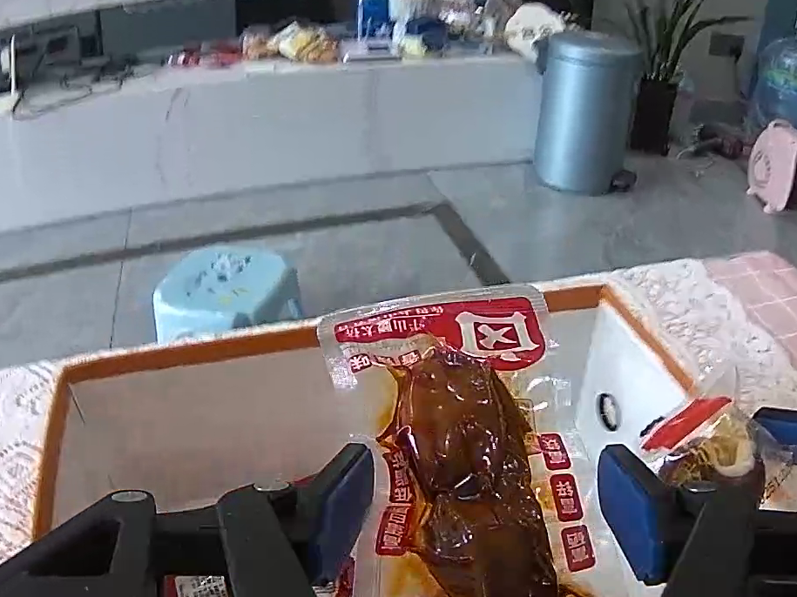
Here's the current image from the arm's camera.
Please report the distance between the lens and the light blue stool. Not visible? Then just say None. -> I'd say 97.2 cm.
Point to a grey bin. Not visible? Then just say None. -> (585,110)
